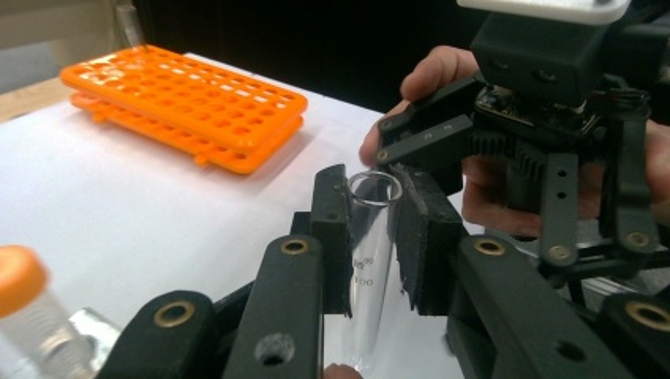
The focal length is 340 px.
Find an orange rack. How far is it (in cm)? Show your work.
Pixel: (210, 111)
Endpoints: (63, 69), (286, 139)
Size in pixels = √((286 - 63)² + (139 - 69)²) = 234 px
Real size ≈ 24.7 cm
Depth = focal length × real size / size in pixels = 340 × 24.7 / 234 = 35.9 cm
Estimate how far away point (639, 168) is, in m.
0.125
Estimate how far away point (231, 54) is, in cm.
126.0
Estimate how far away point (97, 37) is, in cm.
151.2
